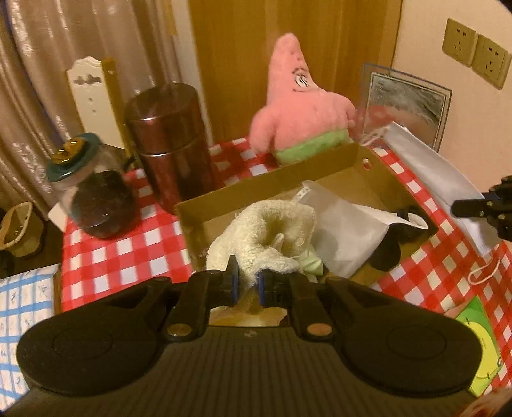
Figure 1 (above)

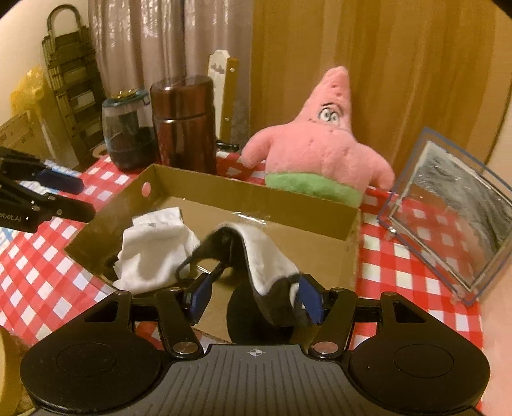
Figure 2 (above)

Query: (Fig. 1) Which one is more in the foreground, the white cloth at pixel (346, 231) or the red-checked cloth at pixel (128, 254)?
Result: The white cloth.
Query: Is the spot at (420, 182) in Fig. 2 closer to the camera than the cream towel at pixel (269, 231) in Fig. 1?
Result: No.
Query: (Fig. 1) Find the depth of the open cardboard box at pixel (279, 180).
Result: 0.375 m.
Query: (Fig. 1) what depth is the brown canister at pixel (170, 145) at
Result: 0.291 m.
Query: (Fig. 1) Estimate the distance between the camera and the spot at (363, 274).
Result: 0.296 m.
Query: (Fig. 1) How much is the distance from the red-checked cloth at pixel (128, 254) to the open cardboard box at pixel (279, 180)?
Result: 0.272 m.
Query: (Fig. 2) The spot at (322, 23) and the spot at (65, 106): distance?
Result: 2.028 m.
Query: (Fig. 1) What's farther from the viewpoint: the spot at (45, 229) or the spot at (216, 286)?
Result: The spot at (45, 229).
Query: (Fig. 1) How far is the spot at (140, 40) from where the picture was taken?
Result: 0.849 m.
